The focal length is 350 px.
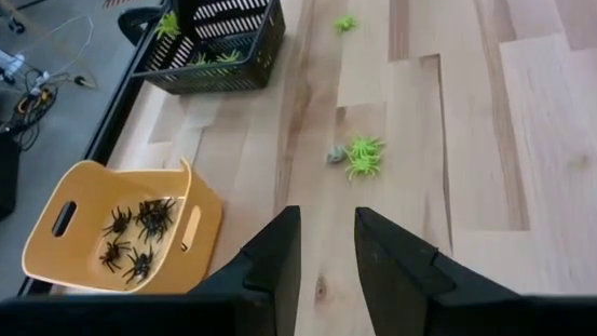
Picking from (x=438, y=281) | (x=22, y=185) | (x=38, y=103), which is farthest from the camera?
(x=38, y=103)

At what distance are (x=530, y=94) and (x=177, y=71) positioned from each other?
30.1 cm

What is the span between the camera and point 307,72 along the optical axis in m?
0.343

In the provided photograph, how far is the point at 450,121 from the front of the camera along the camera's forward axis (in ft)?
0.853

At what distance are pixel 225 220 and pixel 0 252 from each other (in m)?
2.166

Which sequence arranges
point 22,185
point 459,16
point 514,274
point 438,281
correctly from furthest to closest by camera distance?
point 22,185, point 459,16, point 514,274, point 438,281

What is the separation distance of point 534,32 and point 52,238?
0.432 m

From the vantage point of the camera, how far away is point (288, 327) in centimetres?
7.7

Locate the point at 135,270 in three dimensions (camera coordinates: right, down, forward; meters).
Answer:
(-0.140, 0.088, 0.299)

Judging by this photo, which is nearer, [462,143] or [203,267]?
[462,143]

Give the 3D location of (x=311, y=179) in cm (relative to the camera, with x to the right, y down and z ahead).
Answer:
(1.0, 0.9, 28.3)

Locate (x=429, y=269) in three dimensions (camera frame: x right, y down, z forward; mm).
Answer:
(25, 19, 67)

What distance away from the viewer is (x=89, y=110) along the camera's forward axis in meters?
2.151

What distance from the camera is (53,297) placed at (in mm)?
35

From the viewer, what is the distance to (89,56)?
2507 millimetres

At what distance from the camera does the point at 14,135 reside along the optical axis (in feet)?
7.653

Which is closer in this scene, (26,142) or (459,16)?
(459,16)

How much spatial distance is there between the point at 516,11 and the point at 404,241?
0.295 meters

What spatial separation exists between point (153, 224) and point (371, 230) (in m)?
0.274

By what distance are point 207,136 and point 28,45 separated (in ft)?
12.235

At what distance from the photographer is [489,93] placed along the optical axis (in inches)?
10.19

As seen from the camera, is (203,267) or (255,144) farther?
(255,144)

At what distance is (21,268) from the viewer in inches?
66.47
